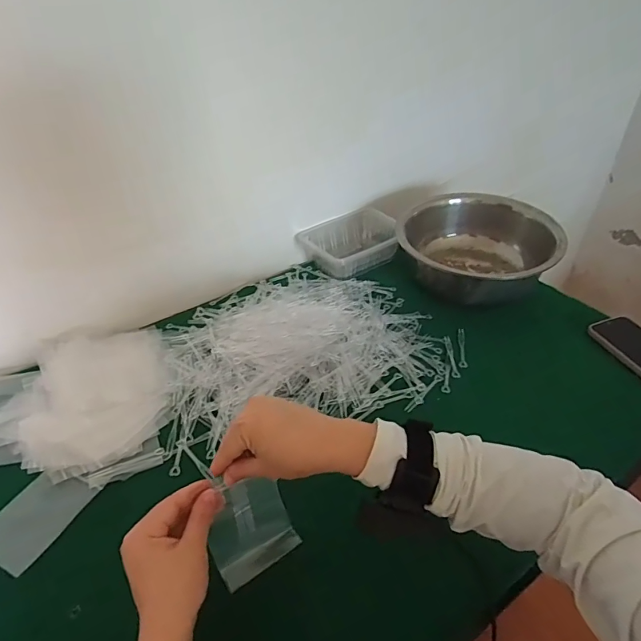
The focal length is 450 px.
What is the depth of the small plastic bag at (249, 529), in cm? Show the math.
Edge pixels: (229, 487), (266, 570)
True size ≈ 8.9 cm
Size in pixels = √((266 - 229)² + (570 - 487)²) = 91 px
Depth = focal length · true size / size in pixels = 450 · 8.9 / 91 = 44.0 cm
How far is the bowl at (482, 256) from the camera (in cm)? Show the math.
Edge pixels: (399, 244), (567, 244)
True size ≈ 29.3 cm
Size in pixels = 567 - 399 = 168 px
Depth = focal length · true size / size in pixels = 450 · 29.3 / 168 = 78.5 cm
